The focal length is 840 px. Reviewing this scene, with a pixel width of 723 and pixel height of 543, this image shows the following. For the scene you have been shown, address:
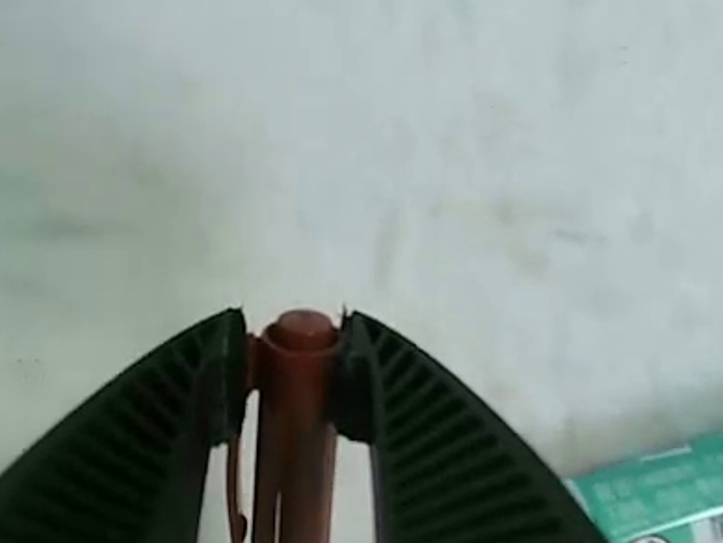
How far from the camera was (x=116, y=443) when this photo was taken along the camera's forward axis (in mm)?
102

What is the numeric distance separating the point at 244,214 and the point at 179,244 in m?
0.019

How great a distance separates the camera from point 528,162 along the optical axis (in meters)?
0.216

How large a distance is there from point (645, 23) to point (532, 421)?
10.5 cm

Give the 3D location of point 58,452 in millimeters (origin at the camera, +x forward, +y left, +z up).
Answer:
(99, 36, -21)

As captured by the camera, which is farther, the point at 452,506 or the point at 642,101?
the point at 642,101

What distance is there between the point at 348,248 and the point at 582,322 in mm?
62

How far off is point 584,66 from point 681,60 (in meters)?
0.024

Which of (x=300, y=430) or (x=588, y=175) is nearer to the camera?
(x=300, y=430)

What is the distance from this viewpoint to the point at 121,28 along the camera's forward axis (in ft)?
0.713

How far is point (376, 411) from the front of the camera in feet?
0.370

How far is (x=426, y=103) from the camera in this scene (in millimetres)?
215

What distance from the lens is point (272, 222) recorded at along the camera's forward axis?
214 mm

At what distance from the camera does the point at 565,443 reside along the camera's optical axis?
21.6 cm

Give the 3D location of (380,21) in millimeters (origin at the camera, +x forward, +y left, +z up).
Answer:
(215, -5, 65)

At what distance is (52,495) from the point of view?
9.3 centimetres

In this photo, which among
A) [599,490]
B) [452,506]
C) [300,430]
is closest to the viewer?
[452,506]

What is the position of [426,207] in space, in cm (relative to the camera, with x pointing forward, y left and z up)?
(21.6, -1.7, 1.7)

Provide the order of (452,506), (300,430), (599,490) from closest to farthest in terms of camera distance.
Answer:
(452,506), (300,430), (599,490)

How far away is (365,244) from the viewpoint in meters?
0.216

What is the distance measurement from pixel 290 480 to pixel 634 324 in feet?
0.381

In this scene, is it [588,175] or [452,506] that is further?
[588,175]

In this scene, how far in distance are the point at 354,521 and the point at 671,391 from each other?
85mm
